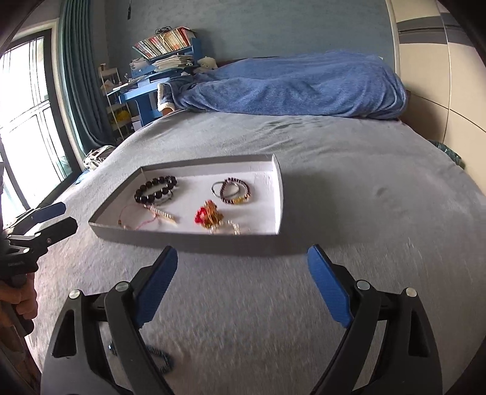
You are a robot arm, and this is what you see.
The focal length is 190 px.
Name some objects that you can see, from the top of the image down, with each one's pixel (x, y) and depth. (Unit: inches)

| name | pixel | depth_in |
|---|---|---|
| blue blanket | [344, 84] | 26.3 |
| blue desk | [140, 94] | 51.3 |
| dark red beaded bracelet | [229, 180] | 12.9 |
| black beaded bracelet | [169, 182] | 13.7 |
| red and gold ornament | [208, 215] | 9.5 |

